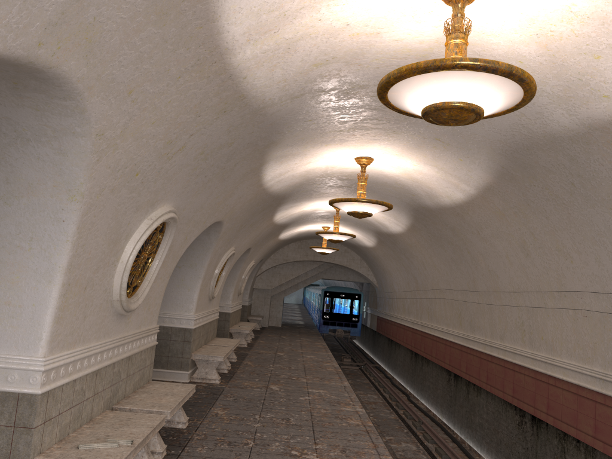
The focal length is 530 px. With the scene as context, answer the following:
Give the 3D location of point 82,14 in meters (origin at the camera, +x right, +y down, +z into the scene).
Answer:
(-1.03, -0.99, 2.43)

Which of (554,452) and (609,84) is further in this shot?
(554,452)

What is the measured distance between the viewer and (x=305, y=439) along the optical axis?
672 cm

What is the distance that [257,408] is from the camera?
816cm

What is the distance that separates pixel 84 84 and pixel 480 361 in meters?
9.48

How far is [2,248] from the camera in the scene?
3.87 m

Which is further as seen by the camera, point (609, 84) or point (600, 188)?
point (600, 188)

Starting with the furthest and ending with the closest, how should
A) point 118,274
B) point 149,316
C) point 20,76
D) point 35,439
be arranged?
1. point 149,316
2. point 118,274
3. point 35,439
4. point 20,76

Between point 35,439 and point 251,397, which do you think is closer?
point 35,439

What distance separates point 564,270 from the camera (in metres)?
6.94

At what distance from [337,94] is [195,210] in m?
2.40

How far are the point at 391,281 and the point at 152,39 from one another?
16.8 metres

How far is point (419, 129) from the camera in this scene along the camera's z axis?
6591 mm

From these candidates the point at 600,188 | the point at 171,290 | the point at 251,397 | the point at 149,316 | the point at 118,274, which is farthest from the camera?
the point at 171,290

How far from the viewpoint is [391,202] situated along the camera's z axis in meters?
11.2

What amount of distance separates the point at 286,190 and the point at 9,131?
688cm

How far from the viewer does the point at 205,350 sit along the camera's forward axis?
10.5m

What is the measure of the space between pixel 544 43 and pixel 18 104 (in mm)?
3672

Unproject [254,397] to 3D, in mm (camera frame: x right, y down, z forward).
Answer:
(-865, 2836, 8967)

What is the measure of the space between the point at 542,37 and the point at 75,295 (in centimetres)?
413

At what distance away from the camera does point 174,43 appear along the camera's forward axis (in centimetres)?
319

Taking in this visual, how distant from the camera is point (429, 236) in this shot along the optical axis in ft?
38.4

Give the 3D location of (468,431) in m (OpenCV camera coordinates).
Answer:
(3.38, 4.19, 11.01)
